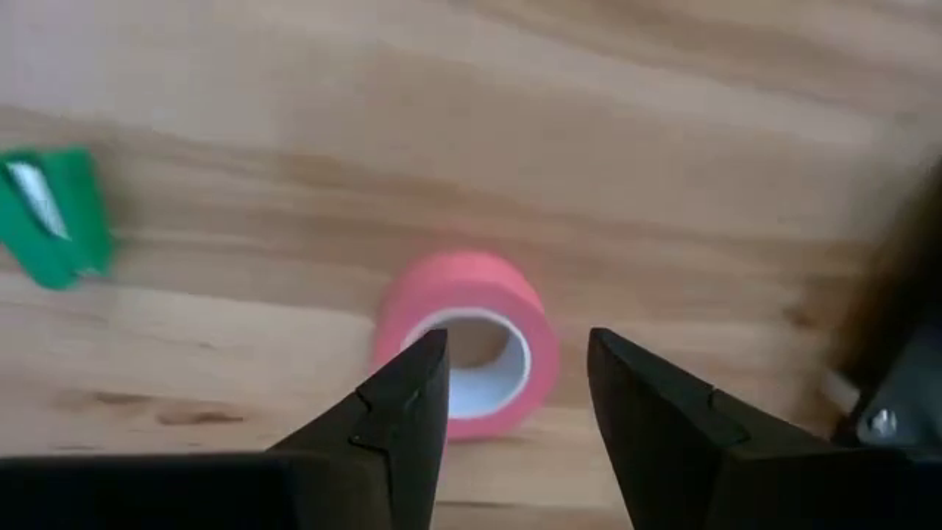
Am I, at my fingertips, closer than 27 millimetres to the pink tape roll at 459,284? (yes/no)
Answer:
no
